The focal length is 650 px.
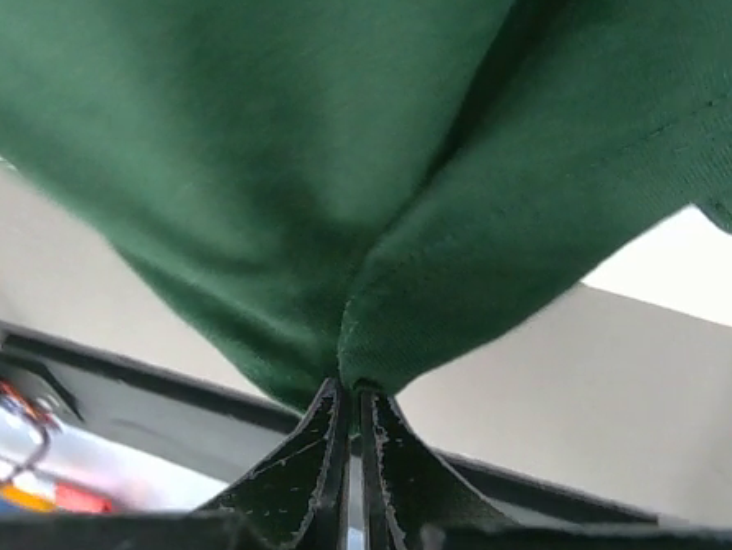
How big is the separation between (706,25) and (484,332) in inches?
3.13

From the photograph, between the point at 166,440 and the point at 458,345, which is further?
the point at 166,440

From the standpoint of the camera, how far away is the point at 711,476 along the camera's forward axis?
26.3cm

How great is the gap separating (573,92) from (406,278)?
0.054m

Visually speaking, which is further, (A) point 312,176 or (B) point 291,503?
(A) point 312,176

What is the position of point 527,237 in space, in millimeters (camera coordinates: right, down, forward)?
(36, -8, 144)

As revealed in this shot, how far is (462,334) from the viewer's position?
156mm

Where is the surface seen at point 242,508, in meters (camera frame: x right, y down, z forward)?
(-0.015, 0.027, 0.075)

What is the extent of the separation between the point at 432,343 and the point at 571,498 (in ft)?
0.724

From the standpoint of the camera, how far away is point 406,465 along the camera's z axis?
3.59 inches

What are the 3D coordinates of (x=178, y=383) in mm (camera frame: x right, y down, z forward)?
(-125, 72, 425)

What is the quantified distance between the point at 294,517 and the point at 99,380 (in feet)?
1.400

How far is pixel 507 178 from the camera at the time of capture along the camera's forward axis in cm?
13.8

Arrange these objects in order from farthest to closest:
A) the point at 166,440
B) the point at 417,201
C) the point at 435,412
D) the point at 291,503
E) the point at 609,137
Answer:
the point at 166,440 > the point at 435,412 > the point at 417,201 > the point at 609,137 > the point at 291,503

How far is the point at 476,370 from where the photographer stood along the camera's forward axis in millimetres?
271

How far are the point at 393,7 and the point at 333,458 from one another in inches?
3.31

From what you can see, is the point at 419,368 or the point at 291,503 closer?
the point at 291,503

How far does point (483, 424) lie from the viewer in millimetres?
303

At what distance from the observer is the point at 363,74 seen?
135 millimetres

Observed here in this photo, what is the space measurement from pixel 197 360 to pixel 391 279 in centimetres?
25.0

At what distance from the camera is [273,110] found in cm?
14.6

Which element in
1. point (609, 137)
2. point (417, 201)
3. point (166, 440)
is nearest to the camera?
point (609, 137)

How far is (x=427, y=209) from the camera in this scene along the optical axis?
147 mm
